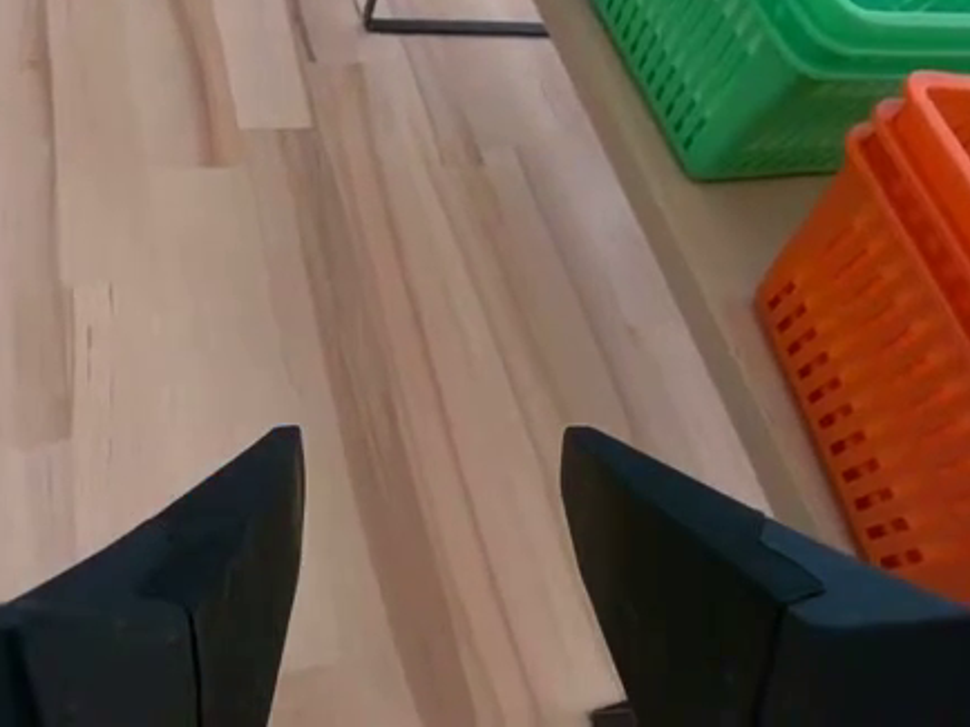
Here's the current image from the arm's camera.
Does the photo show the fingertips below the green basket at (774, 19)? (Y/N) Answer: Y
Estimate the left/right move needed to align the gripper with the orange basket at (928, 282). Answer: 10.4 cm right
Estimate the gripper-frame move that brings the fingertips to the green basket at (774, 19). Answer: 8.8 cm right, then 6.5 cm up, then 10.1 cm forward
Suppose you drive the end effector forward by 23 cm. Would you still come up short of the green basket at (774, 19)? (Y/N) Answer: N
